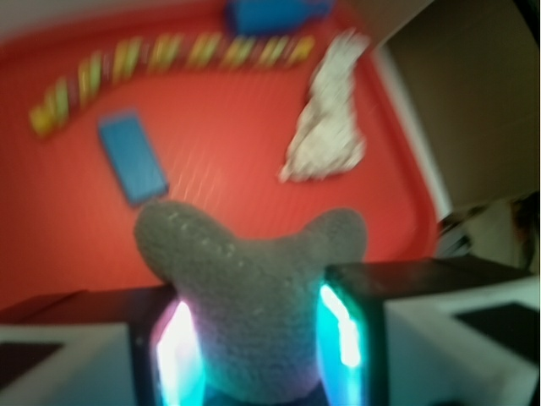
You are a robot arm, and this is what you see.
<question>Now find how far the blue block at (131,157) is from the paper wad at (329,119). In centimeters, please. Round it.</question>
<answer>~15 centimeters</answer>
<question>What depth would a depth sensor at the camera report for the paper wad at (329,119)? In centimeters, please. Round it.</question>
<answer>~22 centimeters</answer>
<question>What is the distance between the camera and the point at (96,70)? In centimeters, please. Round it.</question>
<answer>~18 centimeters</answer>
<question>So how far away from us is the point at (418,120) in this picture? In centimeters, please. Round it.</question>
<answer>~27 centimeters</answer>
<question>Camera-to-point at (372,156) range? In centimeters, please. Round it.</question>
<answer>~26 centimeters</answer>
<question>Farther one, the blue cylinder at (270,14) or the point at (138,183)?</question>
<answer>the blue cylinder at (270,14)</answer>
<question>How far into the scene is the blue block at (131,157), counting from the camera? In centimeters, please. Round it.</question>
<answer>~18 centimeters</answer>
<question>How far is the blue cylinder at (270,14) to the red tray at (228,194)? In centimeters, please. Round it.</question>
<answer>~15 centimeters</answer>
